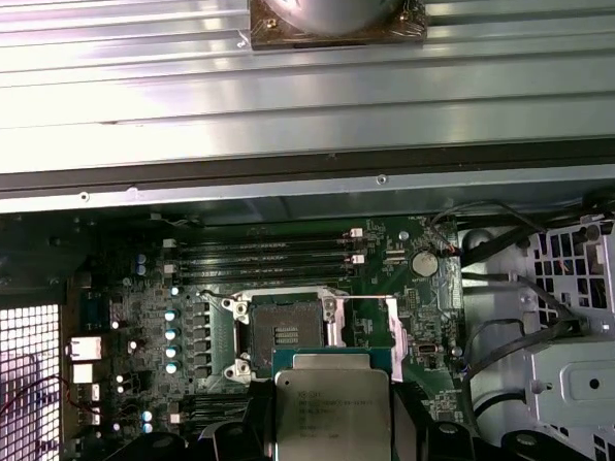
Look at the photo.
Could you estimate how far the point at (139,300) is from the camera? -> 0.330 m
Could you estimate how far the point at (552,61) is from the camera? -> 0.374 m
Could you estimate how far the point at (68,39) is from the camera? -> 0.387 m
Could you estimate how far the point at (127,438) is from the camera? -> 0.312 m
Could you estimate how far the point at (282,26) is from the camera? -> 0.373 m
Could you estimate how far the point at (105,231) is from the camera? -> 0.323 m
